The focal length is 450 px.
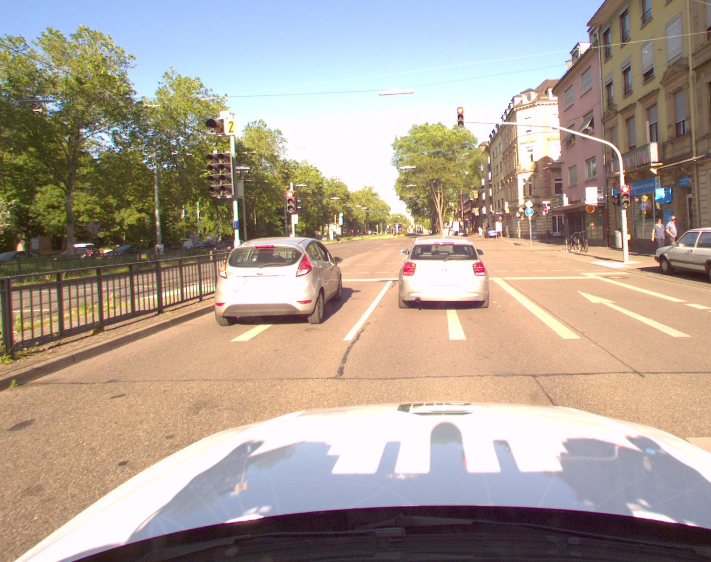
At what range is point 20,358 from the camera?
237 inches

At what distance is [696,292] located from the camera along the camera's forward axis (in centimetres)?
929

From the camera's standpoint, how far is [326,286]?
27.9ft

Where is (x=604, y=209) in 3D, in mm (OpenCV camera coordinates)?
(16146, -4460, 26731)

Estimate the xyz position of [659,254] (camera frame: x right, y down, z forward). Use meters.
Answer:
(9.66, -0.75, 12.96)

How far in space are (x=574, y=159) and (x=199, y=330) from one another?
1261 inches

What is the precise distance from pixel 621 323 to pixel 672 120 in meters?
17.2

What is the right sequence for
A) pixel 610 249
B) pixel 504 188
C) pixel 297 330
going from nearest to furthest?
pixel 297 330 < pixel 610 249 < pixel 504 188

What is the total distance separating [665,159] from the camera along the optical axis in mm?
18825

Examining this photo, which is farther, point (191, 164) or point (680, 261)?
point (191, 164)

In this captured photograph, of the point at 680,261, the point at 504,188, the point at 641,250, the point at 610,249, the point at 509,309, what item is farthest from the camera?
the point at 504,188

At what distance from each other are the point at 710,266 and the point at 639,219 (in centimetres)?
1396

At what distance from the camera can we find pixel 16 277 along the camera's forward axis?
599 centimetres

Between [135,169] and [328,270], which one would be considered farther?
[135,169]

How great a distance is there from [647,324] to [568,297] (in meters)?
3.01

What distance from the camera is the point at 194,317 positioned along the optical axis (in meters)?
8.84

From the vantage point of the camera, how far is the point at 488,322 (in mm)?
7410

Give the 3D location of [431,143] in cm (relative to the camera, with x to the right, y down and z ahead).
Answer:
(1168, -2039, 6505)

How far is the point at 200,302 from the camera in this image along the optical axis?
9.97 metres

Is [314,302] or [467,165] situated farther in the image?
[467,165]

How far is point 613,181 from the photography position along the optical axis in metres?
25.0

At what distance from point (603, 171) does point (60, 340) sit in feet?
94.8

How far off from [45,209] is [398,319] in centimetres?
5979
